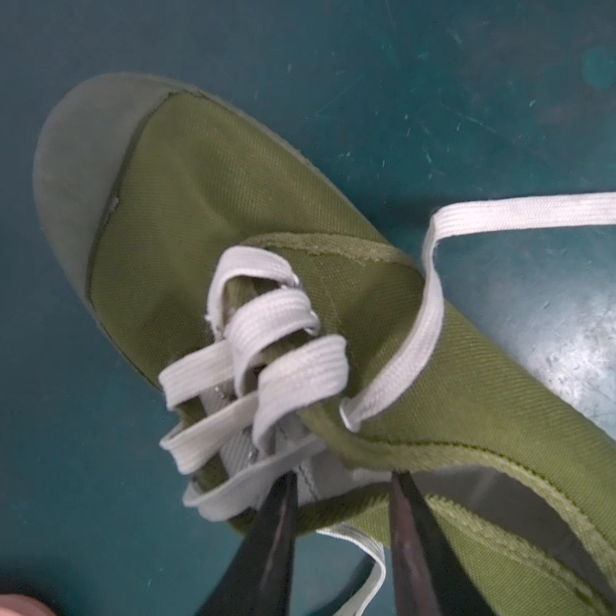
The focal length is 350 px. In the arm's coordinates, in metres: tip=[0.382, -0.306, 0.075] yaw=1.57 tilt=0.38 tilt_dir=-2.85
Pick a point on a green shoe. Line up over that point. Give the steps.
Green shoe: at (229, 193)
Going straight down, the gripper lands at: (357, 402)
Gap right in the image ≈ -0.046 m
Gap up in the image ≈ 0.083 m
Image right, in the arm's axes = (cos(yaw), sin(yaw)) = (cos(1.57), sin(1.57)) = (0.001, 1.000)
Image up, in the arm's axes = (-sin(yaw), cos(yaw)) = (-1.000, 0.001)
Move = gap right × image right + gap up × image up = -0.046 × (0.001, 1.000) + 0.083 × (-1.000, 0.001) = (-0.083, -0.046) m
New position = tip + move = (0.382, -0.306) + (-0.083, -0.046) = (0.299, -0.352) m
Length of the move = √((-0.083)² + (-0.046)²) = 0.095 m
Lined up before the move (within 0.02 m)? 0.095 ≥ 0.02, so no
